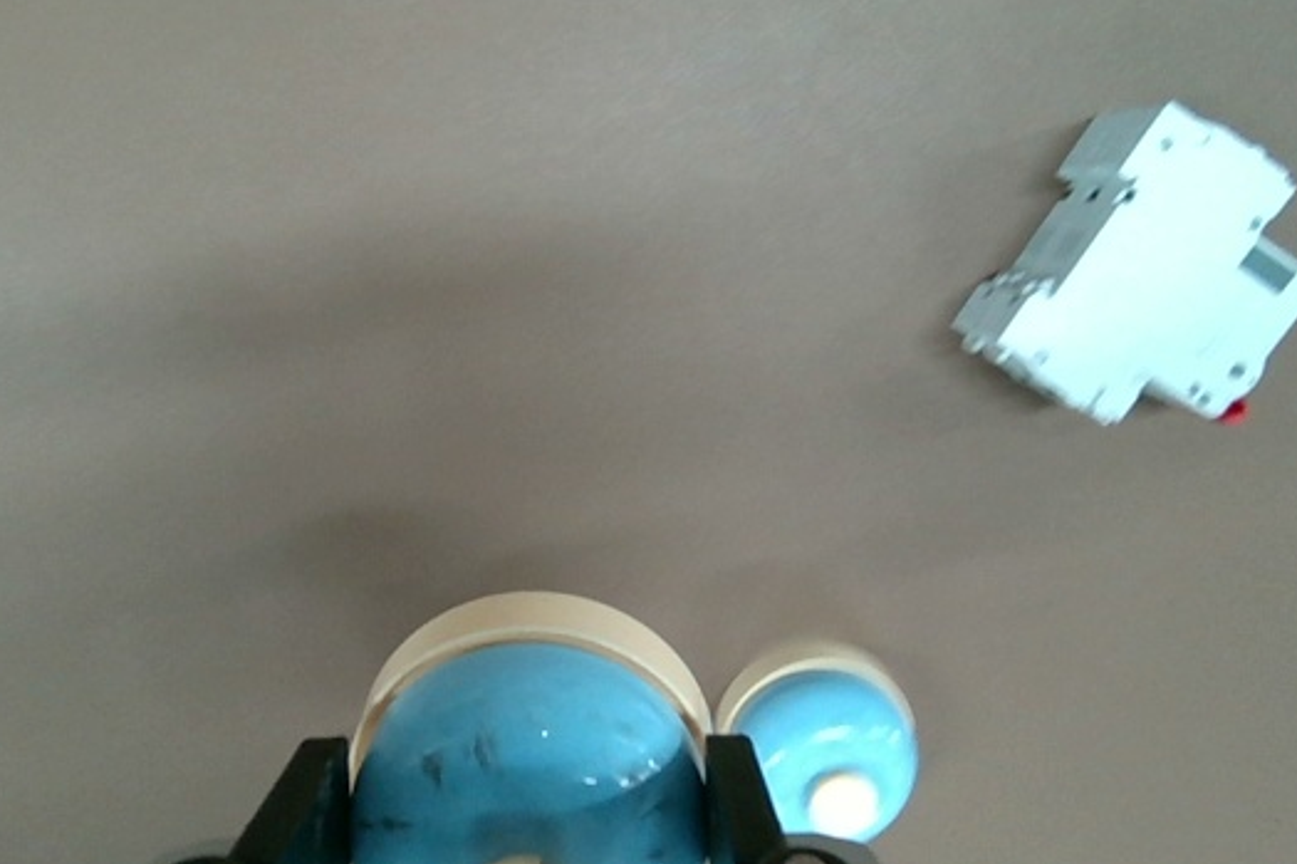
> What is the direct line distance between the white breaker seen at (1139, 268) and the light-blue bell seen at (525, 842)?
8.6 inches
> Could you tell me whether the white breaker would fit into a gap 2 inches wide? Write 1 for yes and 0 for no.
0
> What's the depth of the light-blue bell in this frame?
5.1 inches
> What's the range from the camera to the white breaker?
9.8 inches
